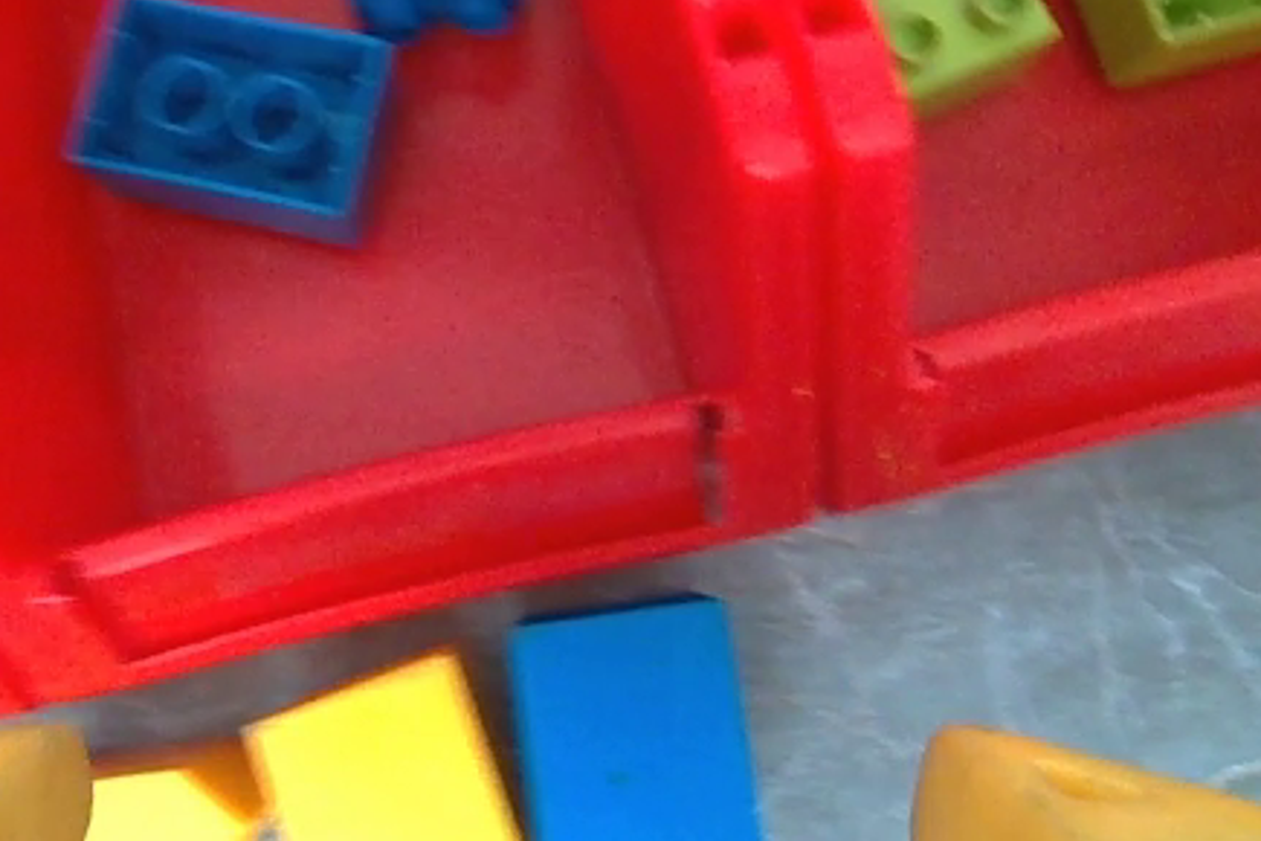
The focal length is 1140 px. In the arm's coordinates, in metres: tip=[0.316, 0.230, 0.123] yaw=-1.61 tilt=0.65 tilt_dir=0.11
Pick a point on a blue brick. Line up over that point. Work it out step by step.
Blue brick: pixel (236, 117)
Going straight down, the gripper lands at: (560, 692)
Offset right in the image ≈ -0.055 m
Offset up in the image ≈ 0.092 m
Image right, in the arm's axes = (cos(yaw), sin(yaw)) = (cos(-1.61), sin(-1.61)) = (-0.039, -0.999)
Image up, in the arm's axes = (-sin(yaw), cos(yaw)) = (0.999, -0.039)
Move = offset right × image right + offset up × image up = -0.055 × (-0.039, -0.999) + 0.092 × (0.999, -0.039) = (0.094, 0.051) m
Goal = tip + move = (0.316, 0.230) + (0.094, 0.051) = (0.410, 0.281) m
Length of the move = √(0.094² + 0.051²) = 0.107 m
Lined up before moving (within 0.02 m)? 0.107 ≥ 0.02, so no
